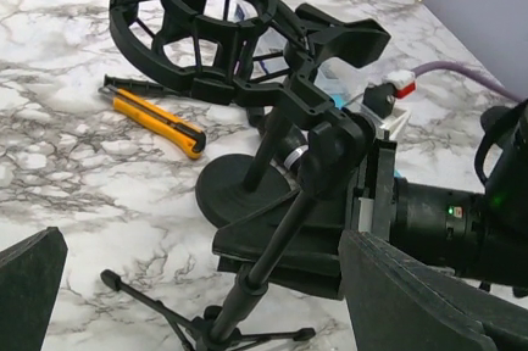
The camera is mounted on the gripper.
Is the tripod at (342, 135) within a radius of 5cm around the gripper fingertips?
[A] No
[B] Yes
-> [A] No
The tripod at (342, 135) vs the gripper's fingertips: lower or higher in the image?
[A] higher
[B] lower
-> [A] higher
